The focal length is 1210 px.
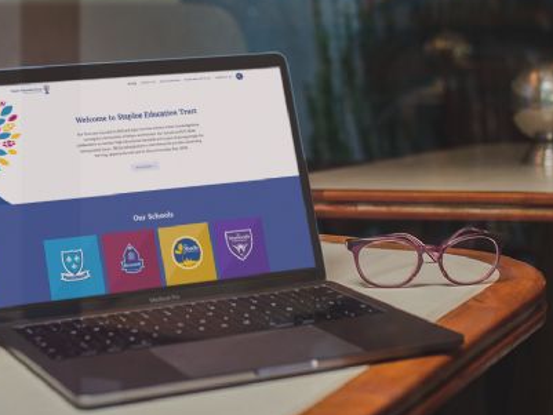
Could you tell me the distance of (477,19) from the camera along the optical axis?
3.51 metres

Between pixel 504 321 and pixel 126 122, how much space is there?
1.16ft

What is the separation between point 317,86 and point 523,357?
143cm

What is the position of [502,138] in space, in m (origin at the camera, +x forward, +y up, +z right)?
(2.84, 0.16, 0.52)

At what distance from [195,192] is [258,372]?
0.96 feet

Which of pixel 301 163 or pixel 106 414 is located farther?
pixel 301 163

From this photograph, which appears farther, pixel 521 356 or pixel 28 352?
pixel 521 356

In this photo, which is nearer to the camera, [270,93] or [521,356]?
[270,93]

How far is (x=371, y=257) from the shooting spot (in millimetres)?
1135

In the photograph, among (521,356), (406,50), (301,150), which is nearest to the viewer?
(301,150)

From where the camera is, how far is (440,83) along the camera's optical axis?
334 cm

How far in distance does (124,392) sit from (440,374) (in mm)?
214

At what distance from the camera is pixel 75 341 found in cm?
84

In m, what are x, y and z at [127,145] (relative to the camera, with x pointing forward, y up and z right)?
(1.01, 0.05, -0.13)

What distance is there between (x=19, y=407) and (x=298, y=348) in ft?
0.63

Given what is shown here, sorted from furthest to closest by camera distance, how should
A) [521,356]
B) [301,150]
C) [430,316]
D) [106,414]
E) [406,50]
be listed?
[406,50] → [521,356] → [301,150] → [430,316] → [106,414]

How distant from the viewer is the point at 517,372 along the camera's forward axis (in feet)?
5.58

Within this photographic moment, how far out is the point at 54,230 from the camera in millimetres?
949

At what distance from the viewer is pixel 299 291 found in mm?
986

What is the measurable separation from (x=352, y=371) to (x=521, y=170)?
1.18 m

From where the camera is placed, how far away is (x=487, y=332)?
34.9 inches

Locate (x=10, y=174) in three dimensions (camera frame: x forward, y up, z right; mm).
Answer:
(960, 27, -214)

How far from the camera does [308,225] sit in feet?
3.46
